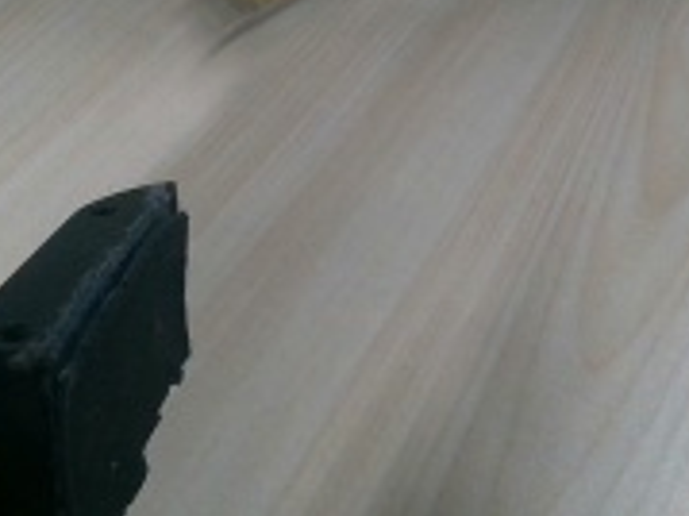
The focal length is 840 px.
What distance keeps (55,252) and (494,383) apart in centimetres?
9.6

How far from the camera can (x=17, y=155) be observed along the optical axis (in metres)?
0.178

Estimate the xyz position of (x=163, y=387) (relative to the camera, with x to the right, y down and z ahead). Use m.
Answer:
(-0.020, 0.014, 0.096)

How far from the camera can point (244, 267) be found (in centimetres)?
16.8

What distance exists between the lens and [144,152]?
180mm

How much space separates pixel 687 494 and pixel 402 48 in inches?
4.59

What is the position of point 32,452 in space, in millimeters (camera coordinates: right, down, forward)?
(-25, 16, 71)

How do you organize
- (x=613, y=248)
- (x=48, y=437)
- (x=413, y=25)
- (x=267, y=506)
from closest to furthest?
(x=48, y=437), (x=267, y=506), (x=613, y=248), (x=413, y=25)

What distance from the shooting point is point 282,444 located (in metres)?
0.151

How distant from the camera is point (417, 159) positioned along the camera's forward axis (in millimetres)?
184

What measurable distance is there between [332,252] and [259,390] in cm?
3.2

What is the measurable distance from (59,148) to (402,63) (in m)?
0.080

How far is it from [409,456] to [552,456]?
2.6 cm

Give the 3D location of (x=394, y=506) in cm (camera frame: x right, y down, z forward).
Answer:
(0.9, 4.2, 14.6)

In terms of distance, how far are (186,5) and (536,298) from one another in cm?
11.0

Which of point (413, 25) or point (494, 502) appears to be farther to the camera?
point (413, 25)

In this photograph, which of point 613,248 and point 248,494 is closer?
point 248,494

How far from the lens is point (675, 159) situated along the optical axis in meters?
0.189

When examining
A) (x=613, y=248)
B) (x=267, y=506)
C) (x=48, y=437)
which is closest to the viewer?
(x=48, y=437)

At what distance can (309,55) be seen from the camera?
0.649 feet

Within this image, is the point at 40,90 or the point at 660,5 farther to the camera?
the point at 660,5

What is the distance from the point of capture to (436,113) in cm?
19.1

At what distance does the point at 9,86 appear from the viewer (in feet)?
0.613
